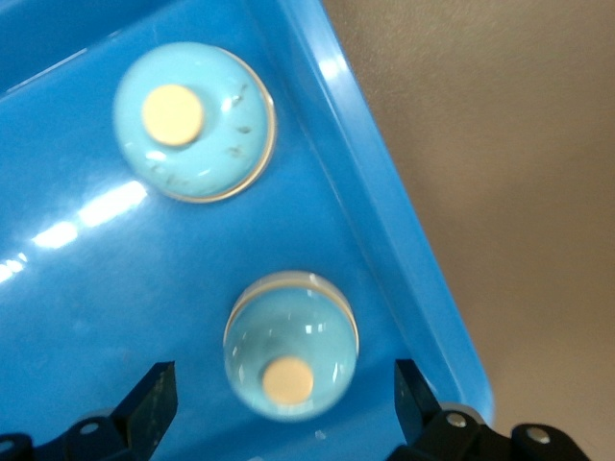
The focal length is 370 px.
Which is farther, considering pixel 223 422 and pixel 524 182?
pixel 223 422

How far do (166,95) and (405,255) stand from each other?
0.104 m

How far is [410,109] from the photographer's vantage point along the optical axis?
0.168m

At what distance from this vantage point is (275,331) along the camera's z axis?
0.476 feet

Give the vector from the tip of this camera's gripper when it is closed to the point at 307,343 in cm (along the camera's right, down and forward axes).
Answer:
(1.0, -1.6, -1.9)

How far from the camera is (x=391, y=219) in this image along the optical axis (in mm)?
144

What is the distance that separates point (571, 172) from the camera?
0.174 metres

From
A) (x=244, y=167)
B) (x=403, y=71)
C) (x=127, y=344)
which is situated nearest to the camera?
(x=244, y=167)

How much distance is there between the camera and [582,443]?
20.0 centimetres

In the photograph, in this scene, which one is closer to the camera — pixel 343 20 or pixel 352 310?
pixel 343 20

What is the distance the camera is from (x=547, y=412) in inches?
7.75

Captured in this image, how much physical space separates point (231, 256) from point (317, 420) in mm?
94

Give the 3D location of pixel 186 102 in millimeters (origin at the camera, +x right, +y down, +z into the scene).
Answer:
(-41, -43, 123)

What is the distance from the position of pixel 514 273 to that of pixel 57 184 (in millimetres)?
223

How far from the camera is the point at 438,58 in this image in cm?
16.5

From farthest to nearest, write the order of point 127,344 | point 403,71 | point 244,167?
1. point 127,344
2. point 403,71
3. point 244,167

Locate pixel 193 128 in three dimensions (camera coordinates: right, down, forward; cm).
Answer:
(-3.9, -3.5, 12.5)

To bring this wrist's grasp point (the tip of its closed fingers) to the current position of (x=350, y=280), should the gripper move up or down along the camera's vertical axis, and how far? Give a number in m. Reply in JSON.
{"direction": "up", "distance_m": 0.036}

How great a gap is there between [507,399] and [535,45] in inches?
6.87

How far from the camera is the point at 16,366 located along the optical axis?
0.188m

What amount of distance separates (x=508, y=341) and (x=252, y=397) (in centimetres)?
13.2

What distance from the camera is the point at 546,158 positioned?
0.568 feet

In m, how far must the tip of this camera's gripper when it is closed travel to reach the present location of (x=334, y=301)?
0.037

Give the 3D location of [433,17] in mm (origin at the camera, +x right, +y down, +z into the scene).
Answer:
(54, -94, 162)

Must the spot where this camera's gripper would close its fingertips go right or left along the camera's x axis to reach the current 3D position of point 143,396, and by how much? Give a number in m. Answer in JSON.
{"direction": "left", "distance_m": 0.044}

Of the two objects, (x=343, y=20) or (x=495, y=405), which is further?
(x=495, y=405)

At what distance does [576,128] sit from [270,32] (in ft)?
0.475
